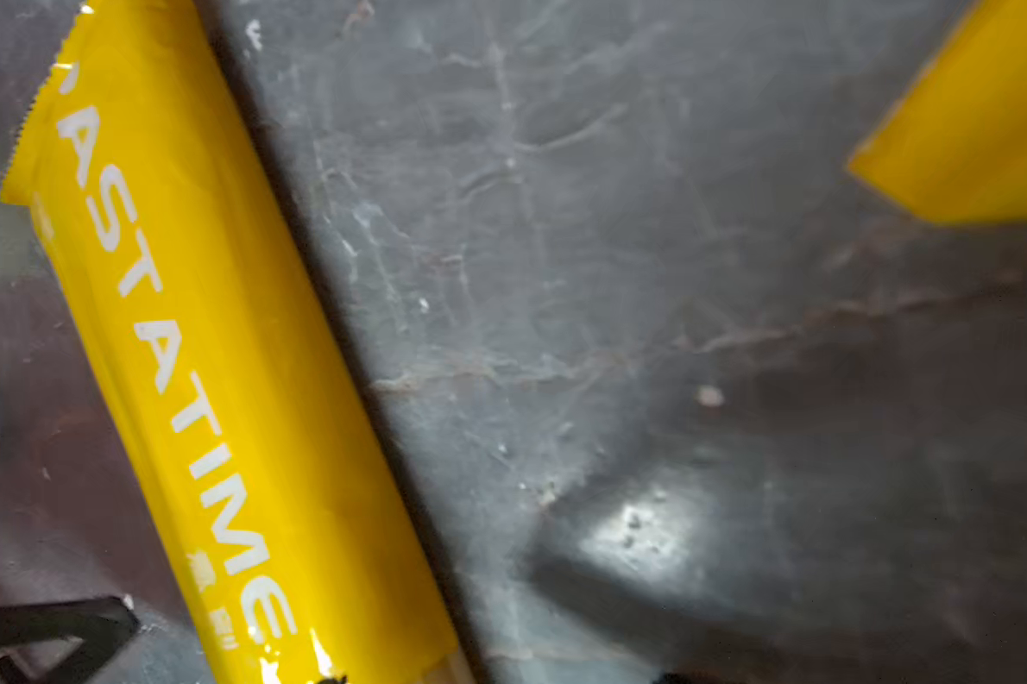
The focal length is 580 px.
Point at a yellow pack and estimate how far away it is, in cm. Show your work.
Position in the image: (295, 555)
Opposite edges: (69, 34), (340, 673)
Size in pixels = √((340 − 69)² + (673 − 34)²) = 694 px
Actual size ≈ 13.5 cm
Distance from the camera = focal length × actual size ÷ size in pixels = 580 × 13.5 ÷ 694 = 11.3 cm
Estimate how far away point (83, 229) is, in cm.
12.9
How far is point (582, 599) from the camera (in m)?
0.100
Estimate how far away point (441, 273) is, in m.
0.105
